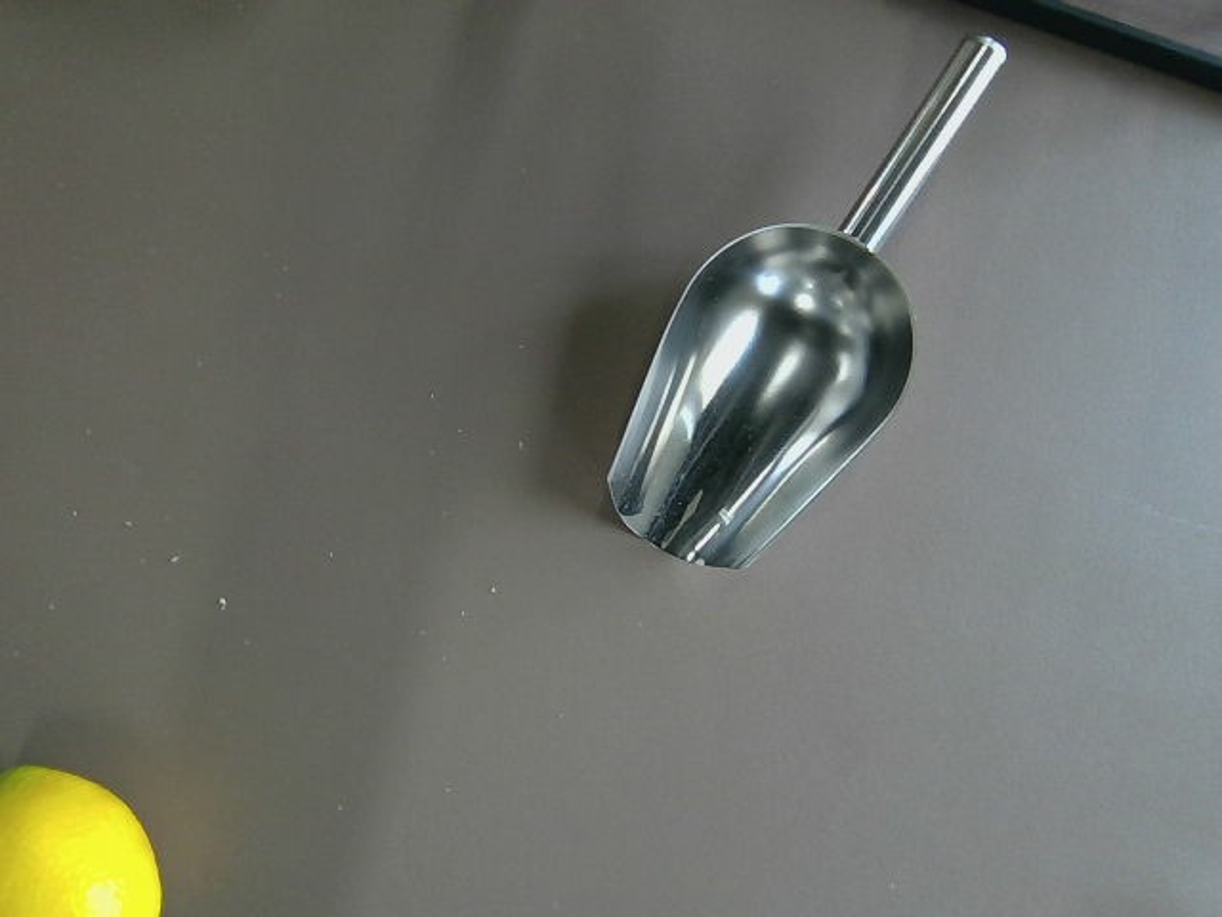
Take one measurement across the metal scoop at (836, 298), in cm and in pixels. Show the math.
Physical span ~ 8.1 cm
Opposite edges: (729, 245), (912, 336)
Span in the image = sqrt((912 - 729)**2 + (336 - 245)**2) = 204 px
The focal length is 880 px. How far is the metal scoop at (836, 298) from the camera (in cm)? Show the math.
Depth = focal length * physical span / span in the image = 880 * 8.1 / 204 = 34.9 cm
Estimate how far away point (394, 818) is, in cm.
37.3
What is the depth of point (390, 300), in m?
0.379
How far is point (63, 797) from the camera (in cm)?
32.9
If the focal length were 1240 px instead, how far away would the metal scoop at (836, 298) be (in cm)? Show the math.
Depth = focal length * physical span / span in the image = 1240 * 8.1 / 204 = 49.2 cm
